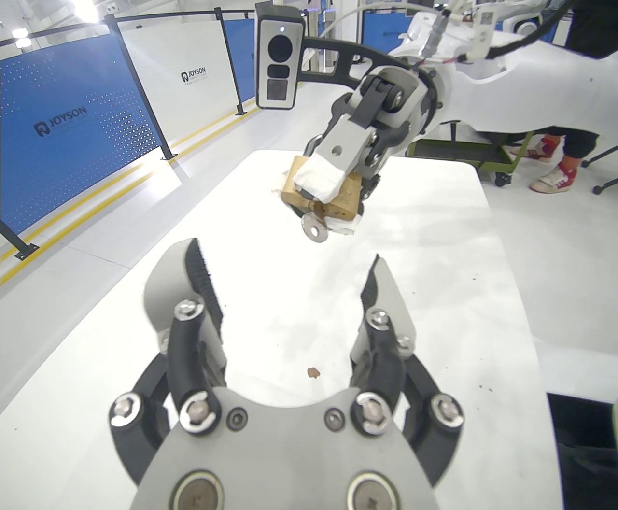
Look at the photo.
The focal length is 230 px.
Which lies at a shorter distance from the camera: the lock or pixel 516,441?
The lock.

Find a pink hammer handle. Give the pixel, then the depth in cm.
Not in view.

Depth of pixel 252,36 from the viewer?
Approx. 291.0 cm.

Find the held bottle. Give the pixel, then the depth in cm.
Held bottle not found.

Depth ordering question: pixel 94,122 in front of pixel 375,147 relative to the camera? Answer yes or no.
No.

